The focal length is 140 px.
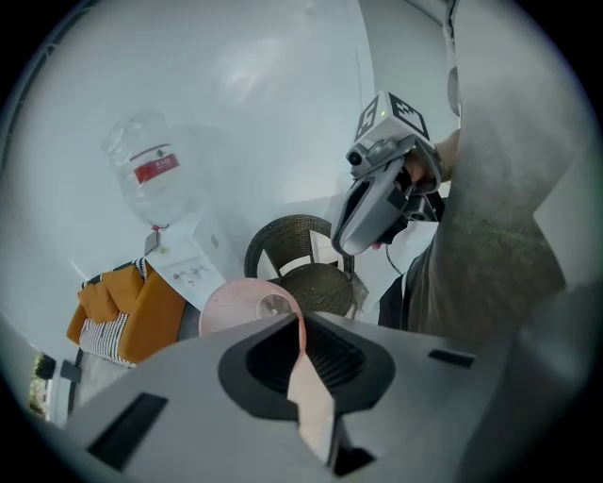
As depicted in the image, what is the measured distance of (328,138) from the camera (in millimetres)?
637

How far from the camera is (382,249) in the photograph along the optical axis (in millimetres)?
613

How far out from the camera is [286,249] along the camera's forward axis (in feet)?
2.674

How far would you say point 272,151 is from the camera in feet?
2.045

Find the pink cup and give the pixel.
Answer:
(248, 307)

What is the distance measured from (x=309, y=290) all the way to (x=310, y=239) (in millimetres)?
290

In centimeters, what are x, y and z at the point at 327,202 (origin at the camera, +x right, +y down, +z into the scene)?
(17.0, -25.4, 86.4)

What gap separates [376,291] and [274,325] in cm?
84.8

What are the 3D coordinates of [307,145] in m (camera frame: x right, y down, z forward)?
(0.037, -0.495, 0.642)

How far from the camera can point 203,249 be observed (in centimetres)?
51.0

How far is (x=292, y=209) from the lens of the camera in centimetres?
84.0

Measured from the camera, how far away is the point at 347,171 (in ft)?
2.525

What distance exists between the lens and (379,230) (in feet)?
0.389

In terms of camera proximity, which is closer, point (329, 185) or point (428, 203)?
point (428, 203)

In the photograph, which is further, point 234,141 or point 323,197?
point 323,197

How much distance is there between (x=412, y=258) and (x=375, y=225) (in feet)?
2.348

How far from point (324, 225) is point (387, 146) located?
0.663 meters
